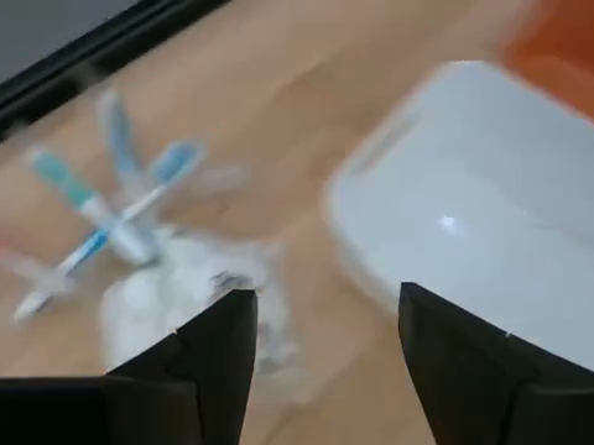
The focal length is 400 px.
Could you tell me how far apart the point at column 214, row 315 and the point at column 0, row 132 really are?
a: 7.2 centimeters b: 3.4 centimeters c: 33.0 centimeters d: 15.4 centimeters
c
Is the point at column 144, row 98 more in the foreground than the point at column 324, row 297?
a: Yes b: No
b
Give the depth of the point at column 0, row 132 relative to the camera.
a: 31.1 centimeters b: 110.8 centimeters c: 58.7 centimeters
a
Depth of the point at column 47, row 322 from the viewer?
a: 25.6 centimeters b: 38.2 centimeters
a
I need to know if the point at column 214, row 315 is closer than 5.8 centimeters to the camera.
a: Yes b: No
b
